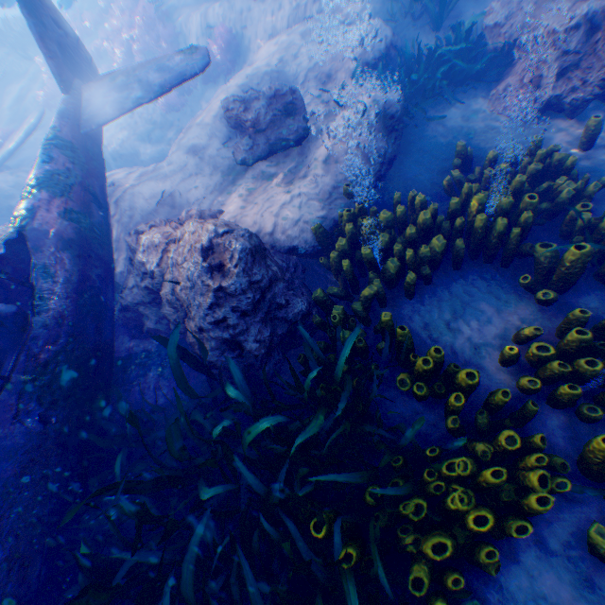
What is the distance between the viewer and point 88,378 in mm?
3699

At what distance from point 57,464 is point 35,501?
12.7 inches

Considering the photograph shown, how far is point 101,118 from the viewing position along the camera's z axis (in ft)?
17.3

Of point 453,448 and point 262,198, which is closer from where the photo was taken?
point 453,448

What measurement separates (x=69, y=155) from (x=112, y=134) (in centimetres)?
1042

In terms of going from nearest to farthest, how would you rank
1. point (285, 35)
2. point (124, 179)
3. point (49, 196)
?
1. point (49, 196)
2. point (124, 179)
3. point (285, 35)

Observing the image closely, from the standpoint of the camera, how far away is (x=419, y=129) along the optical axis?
562 cm

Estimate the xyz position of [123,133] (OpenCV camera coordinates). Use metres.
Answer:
(-7.35, -6.92, 12.41)

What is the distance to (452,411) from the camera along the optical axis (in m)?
2.65

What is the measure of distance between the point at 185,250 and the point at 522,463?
12.4ft

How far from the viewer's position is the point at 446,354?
131 inches

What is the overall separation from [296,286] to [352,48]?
6239mm

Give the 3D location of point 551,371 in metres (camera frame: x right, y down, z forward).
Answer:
(2.18, 0.61, 2.64)

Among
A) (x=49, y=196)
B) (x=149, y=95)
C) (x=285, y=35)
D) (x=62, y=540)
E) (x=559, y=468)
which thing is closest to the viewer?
(x=559, y=468)

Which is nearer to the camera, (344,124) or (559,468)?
(559,468)

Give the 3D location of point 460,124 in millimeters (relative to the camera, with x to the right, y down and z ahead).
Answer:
(2805, -3157, 5359)

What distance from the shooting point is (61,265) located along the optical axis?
392 cm

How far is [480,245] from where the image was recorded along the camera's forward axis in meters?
3.56

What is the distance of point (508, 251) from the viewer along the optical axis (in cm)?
340

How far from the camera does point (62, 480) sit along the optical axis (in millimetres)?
3100

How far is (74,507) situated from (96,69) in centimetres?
832

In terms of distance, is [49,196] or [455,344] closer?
[455,344]

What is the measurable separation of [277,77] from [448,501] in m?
8.69
